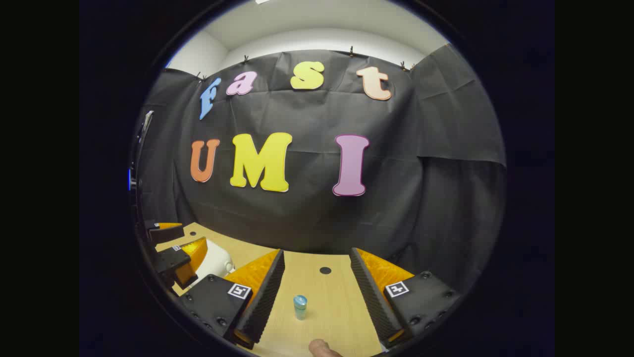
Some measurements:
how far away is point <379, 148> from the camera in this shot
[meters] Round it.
Point <379, 148> sits about 0.67 meters away.
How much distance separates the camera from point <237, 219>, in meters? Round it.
Point <237, 219> sits about 0.81 meters away.
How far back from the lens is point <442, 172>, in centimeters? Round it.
Around 61 centimeters.
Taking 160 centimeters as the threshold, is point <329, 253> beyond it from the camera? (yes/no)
no
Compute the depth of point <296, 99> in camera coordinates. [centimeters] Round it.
I'd estimate 67 centimeters.
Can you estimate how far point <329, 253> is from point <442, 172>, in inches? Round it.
Straight line: 30 inches.
